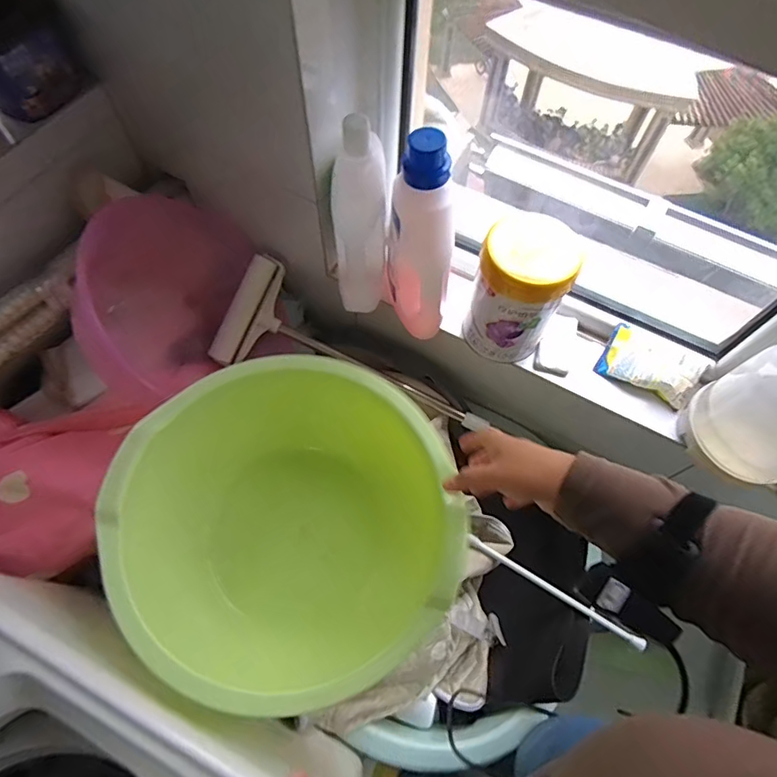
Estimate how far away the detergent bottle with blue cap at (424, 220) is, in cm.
69.4
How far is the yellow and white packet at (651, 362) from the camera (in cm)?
78.0
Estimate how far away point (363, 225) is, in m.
0.683
